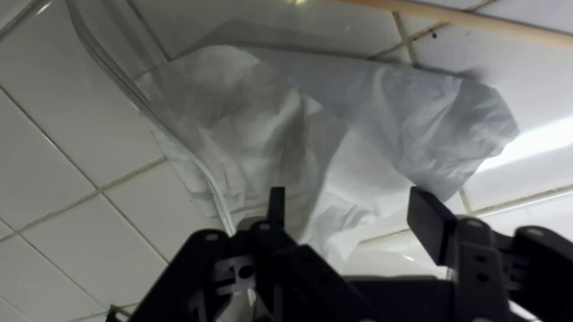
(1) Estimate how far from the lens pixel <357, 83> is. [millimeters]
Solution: 158 millimeters
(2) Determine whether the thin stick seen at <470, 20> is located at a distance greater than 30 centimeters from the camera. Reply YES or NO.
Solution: NO
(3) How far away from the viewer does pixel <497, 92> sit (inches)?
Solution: 6.1 inches
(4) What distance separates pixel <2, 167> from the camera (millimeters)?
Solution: 247 millimeters
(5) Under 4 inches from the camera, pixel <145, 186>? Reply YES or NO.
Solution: NO
